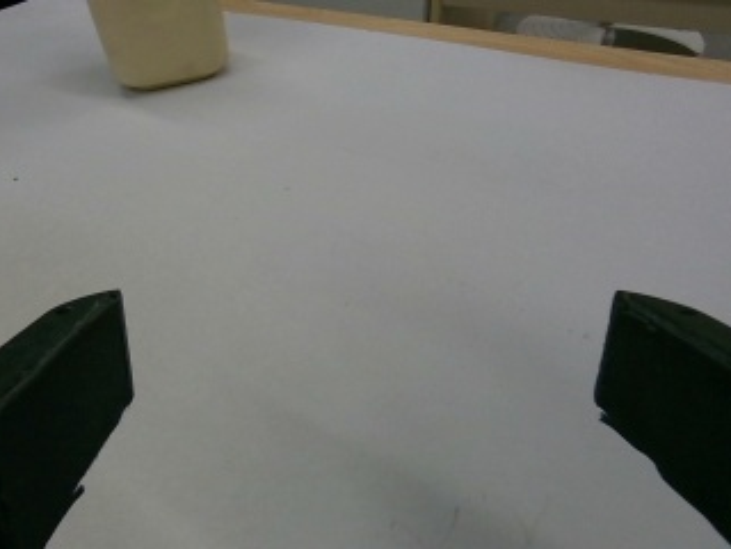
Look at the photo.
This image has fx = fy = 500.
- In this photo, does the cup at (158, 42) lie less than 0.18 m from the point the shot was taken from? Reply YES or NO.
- NO
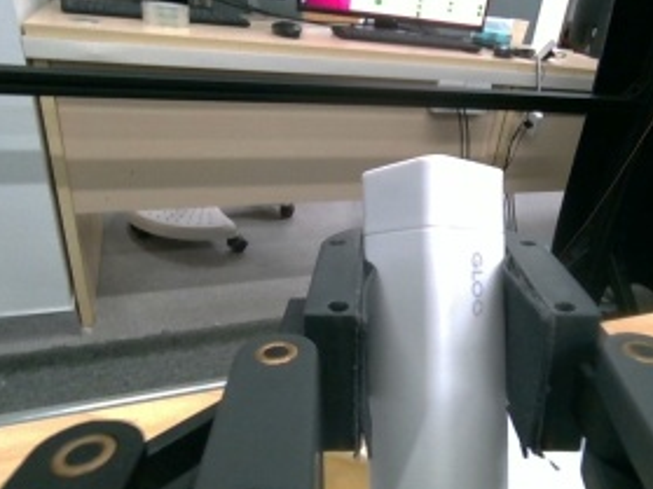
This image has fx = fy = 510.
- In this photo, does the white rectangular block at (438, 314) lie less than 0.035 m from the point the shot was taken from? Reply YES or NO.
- NO
